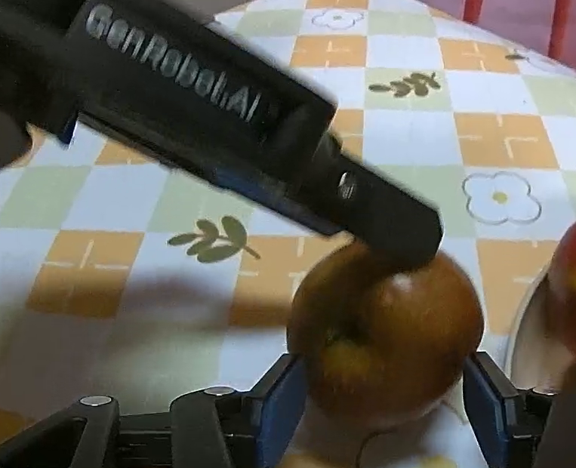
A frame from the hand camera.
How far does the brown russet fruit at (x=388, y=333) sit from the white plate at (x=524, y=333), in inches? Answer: I get 3.2 inches.
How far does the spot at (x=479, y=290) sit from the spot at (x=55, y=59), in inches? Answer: I get 7.7 inches.
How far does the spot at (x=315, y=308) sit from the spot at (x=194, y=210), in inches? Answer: I get 6.4 inches.
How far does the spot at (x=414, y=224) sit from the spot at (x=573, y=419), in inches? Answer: I get 2.5 inches.
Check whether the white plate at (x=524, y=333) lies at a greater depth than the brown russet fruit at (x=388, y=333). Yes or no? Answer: yes
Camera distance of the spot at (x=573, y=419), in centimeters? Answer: Depth: 7.8 centimeters.
